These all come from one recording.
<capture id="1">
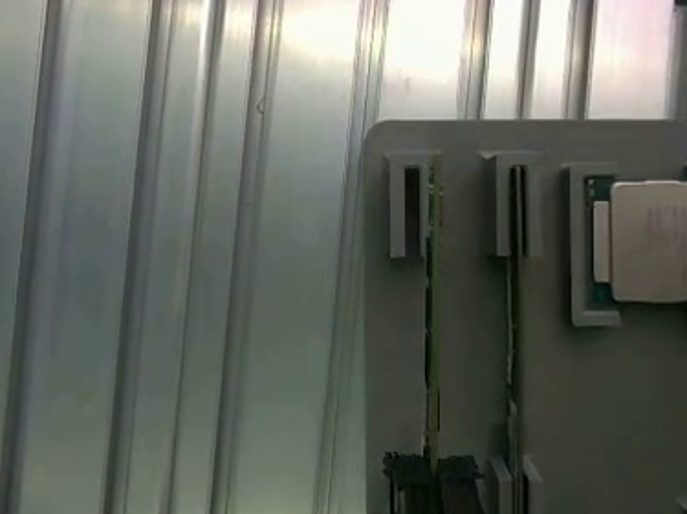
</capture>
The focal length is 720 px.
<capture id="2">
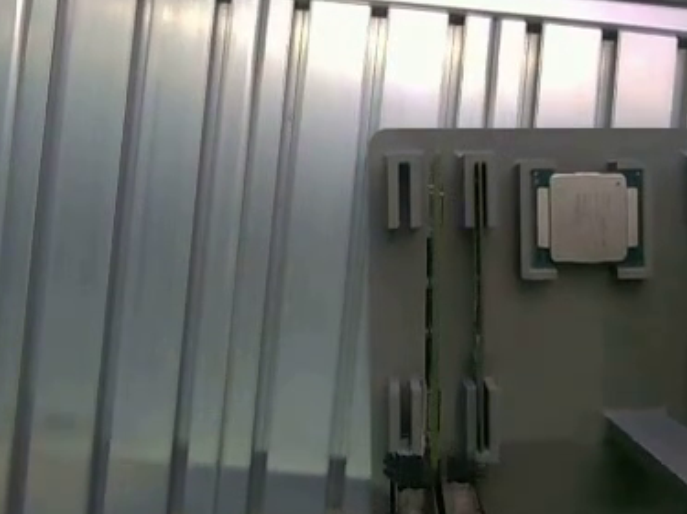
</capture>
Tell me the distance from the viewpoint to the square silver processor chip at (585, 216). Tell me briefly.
It's roughly 33.9 cm from the lens.
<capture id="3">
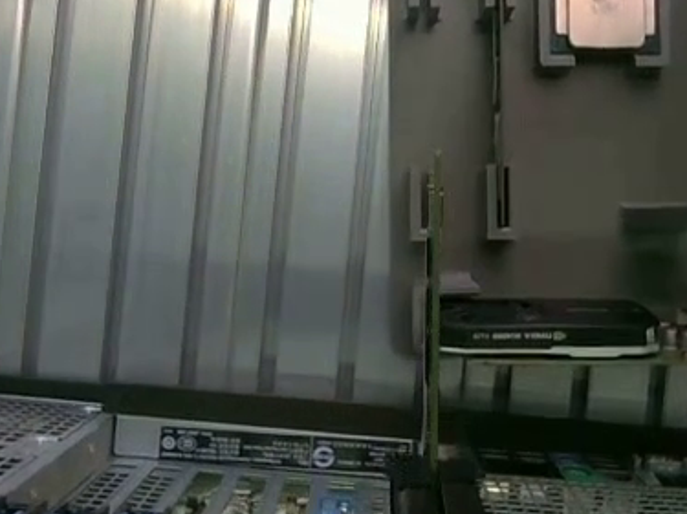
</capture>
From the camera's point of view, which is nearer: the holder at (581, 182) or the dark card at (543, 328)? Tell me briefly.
The dark card is nearer.
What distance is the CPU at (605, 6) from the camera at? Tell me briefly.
Around 33.4 cm.
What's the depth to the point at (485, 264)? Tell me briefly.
Maybe 35.3 cm.
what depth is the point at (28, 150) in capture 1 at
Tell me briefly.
About 27.5 cm.
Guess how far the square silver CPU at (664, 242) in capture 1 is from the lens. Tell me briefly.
24.7 cm, roughly.
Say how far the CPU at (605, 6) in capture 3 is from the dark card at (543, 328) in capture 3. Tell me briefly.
That's roughly 16.5 cm.
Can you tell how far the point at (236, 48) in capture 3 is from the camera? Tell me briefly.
I'd say 36.2 cm.
